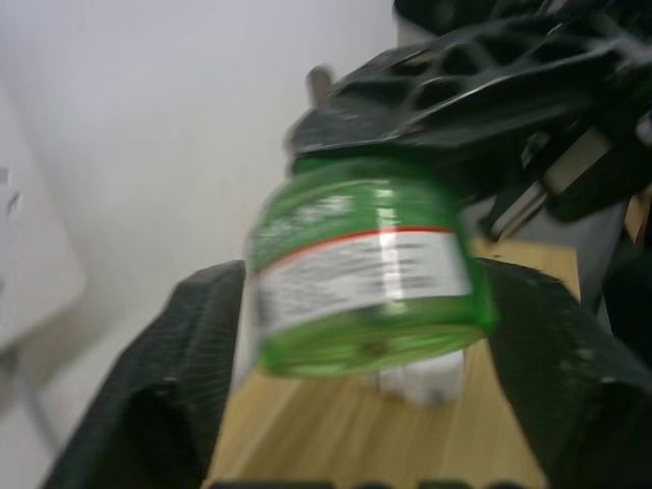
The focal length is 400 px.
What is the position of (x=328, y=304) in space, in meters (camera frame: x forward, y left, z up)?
(0.075, 0.000, -0.012)

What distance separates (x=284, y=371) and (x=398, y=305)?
0.03 metres

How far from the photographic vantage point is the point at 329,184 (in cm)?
8.1

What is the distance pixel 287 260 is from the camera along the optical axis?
8.1cm

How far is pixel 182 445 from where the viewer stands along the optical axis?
6.1cm

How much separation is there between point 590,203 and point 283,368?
0.09 meters

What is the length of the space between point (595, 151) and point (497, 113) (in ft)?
0.11

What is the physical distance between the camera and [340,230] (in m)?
0.08

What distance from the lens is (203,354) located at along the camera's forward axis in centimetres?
6.6

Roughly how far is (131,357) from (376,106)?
0.219 ft

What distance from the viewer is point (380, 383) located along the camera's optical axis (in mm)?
373

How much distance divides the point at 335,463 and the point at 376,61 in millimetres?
302

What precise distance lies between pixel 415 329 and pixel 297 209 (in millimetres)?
33

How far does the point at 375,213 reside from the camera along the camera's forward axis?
77mm

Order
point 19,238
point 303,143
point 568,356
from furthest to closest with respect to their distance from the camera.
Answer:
point 19,238, point 303,143, point 568,356

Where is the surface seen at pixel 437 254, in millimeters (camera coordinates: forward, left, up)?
(77, -21, -2)

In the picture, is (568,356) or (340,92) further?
(340,92)

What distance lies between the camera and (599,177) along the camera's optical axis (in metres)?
0.10

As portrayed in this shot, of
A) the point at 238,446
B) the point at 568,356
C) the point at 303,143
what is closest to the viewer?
the point at 568,356

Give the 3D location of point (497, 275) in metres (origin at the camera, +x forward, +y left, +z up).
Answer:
(0.076, -0.033, -0.006)

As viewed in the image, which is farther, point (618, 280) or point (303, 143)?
point (618, 280)

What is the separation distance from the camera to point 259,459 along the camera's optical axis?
12.62 inches

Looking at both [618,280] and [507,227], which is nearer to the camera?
[507,227]
